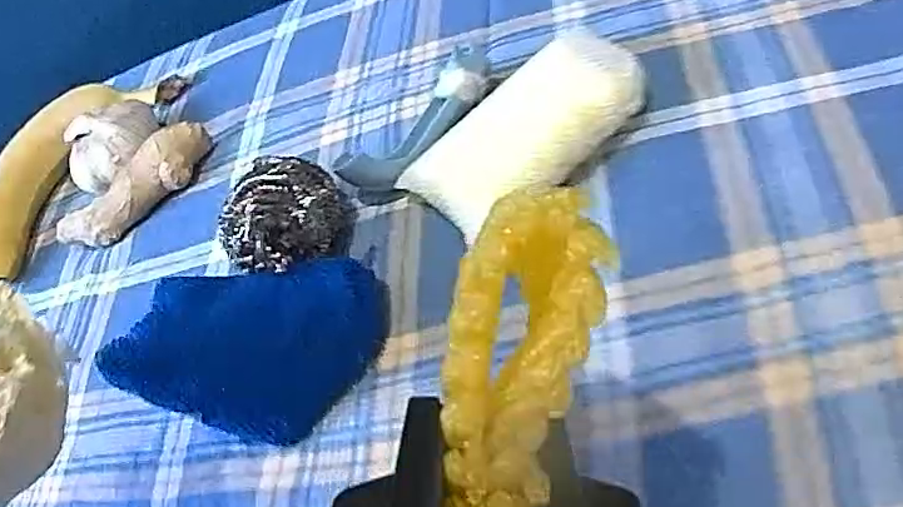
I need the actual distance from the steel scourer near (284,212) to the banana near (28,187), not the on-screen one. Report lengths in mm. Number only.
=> 238
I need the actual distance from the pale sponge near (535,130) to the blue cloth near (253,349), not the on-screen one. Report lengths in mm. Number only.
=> 114
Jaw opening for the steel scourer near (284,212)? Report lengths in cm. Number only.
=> 4.9
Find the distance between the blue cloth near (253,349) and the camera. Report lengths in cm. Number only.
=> 22.1
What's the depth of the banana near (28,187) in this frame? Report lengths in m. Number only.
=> 0.385
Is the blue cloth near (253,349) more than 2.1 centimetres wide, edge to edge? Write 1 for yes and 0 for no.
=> 1
